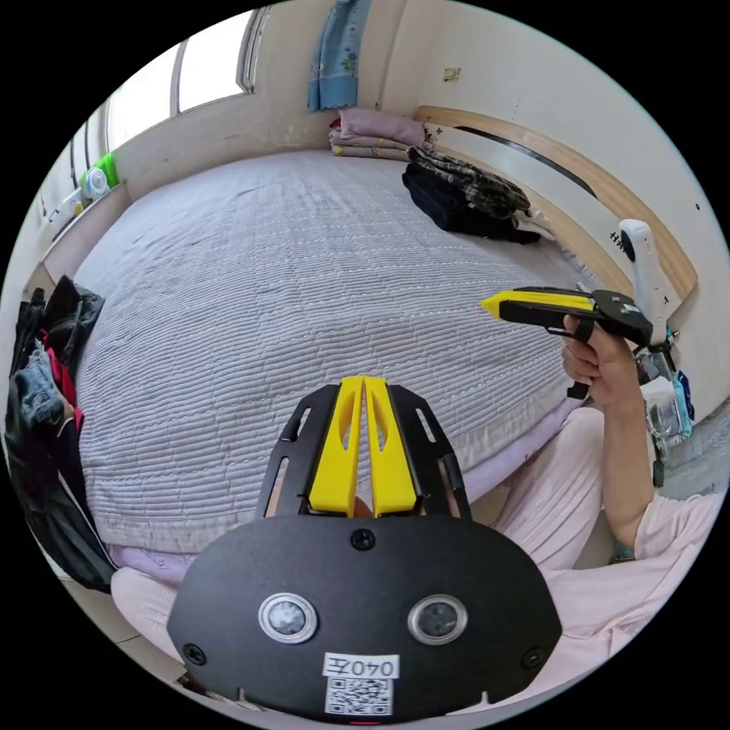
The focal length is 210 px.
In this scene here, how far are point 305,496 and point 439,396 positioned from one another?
26.8 cm

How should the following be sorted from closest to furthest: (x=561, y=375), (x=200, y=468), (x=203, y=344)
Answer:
(x=200, y=468), (x=203, y=344), (x=561, y=375)

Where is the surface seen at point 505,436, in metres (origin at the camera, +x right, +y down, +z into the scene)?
(0.215, 0.103, 0.291)

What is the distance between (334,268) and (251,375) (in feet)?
0.892

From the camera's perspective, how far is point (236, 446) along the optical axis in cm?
22.9

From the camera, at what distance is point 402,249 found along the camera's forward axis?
18.97 inches

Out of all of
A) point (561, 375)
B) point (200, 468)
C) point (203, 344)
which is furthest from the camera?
point (561, 375)

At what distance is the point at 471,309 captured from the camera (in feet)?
1.322

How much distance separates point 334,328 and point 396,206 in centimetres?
63.1

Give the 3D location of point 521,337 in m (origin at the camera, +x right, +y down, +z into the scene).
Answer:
(0.324, -0.072, 0.386)

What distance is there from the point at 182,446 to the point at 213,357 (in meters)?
0.139

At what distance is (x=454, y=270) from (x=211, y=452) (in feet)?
1.950

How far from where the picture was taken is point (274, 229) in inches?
18.60

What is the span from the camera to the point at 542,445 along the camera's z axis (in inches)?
12.21

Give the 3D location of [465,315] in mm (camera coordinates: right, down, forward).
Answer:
(190, -108, 389)

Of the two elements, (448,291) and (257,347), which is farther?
(448,291)

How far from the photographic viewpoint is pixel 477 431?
0.937 ft

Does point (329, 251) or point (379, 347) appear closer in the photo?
point (379, 347)

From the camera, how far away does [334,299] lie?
1.194 feet

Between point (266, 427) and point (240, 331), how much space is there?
0.543 feet

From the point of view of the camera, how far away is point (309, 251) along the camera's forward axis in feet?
1.421

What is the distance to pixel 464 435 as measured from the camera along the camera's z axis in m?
0.281
